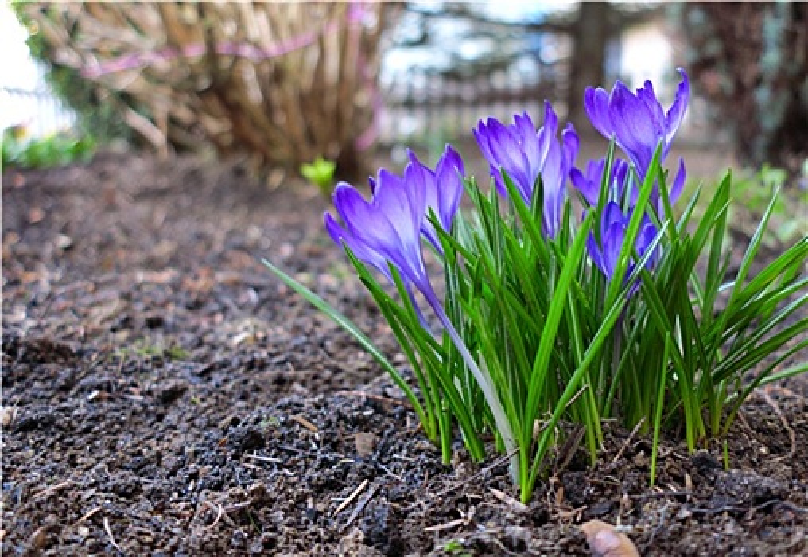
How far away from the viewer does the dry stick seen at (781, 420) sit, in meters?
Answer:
about 0.543 m
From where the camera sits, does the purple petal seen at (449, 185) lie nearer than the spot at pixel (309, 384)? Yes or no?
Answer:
yes
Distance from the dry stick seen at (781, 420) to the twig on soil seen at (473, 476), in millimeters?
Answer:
about 144 mm
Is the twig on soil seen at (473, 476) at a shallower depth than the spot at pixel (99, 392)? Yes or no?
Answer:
yes
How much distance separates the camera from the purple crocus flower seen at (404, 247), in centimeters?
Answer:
about 46.7 cm
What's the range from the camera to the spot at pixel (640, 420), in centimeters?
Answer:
about 50.5 cm
